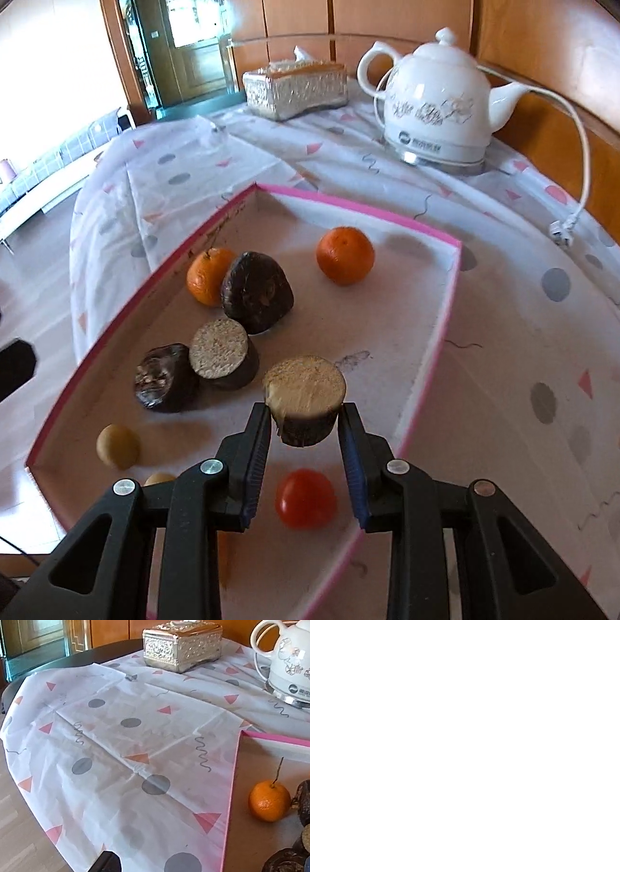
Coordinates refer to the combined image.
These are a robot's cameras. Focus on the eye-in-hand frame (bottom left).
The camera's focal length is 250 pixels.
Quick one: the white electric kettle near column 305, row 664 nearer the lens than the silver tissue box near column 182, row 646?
yes
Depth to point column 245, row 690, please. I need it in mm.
456 mm from the camera.
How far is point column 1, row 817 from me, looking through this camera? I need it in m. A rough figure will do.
That's 0.94 m.
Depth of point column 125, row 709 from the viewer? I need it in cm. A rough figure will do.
The camera is 43 cm from point column 125, row 709.
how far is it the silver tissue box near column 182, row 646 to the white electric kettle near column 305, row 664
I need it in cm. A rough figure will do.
roughly 26 cm
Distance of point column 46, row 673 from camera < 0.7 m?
yes
